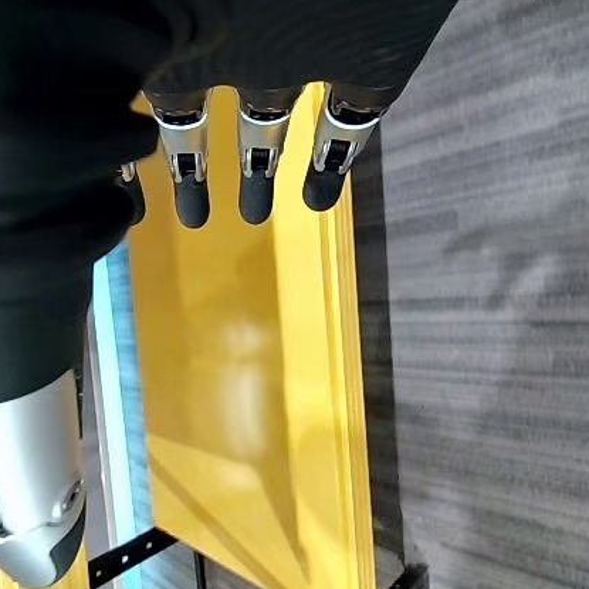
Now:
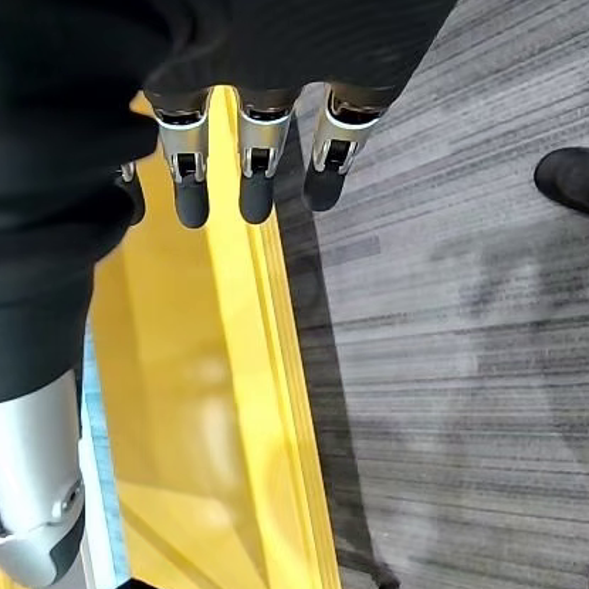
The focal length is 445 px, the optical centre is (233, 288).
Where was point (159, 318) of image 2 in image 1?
[207, 276]
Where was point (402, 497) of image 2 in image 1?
[444, 484]
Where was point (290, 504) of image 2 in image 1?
[334, 481]
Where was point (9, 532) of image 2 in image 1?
on the gripper
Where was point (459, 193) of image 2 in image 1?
[562, 170]
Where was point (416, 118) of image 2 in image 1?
[522, 81]
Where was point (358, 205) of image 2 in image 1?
[438, 174]
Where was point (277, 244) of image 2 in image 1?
[350, 209]
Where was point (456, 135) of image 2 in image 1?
[568, 104]
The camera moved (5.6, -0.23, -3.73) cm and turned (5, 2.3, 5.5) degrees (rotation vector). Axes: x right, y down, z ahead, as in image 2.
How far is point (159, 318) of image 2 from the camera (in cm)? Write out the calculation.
In image 1: (207, 276)
Lens distortion: small
Corrected for the turn = (207, 276) rotated by (-5, -2.3, -5.5) degrees = (190, 318)
Parallax in x = 190 - 159 = 31 px
Pixels from centre = 190 - 233 = -43 px
Depth = (focal length * move right - pixels from centre * move ahead) / parallax = (445 * 5.6 - (-43) * (-3.73)) / 31 = (2492 - 160.39) / 31 = 2331.61 / 31 = 75.2 cm
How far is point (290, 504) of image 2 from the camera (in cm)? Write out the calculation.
In image 1: (334, 481)
Lens distortion: small
Corrected for the turn = (334, 481) rotated by (-5, -2.3, -5.5) degrees = (340, 517)
Parallax in x = 340 - 290 = 50 px
Pixels from centre = 340 - 233 = 107 px
Depth = (focal length * move right - pixels from centre * move ahead) / parallax = (445 * 5.6 - 107 * (-3.73)) / 50 = (2492 - (-399.11)) / 50 = 2891.11 / 50 = 57.8 cm
